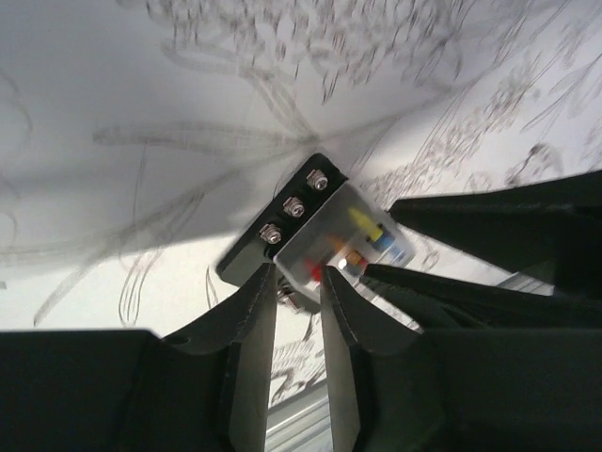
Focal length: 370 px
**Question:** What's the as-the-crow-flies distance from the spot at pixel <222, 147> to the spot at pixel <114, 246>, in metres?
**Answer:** They're about 0.052m apart.

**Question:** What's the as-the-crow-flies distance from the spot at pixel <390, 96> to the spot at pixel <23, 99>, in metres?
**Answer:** They're about 0.134m apart.

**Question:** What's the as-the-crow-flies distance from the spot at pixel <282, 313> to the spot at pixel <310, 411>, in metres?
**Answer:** They're about 0.156m apart.

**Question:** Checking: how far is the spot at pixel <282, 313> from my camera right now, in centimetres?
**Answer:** About 21.3cm.

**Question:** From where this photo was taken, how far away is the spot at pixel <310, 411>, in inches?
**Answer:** Roughly 12.6in from the viewpoint.

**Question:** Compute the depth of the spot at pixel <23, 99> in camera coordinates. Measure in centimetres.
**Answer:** Roughly 9.3cm from the viewpoint.

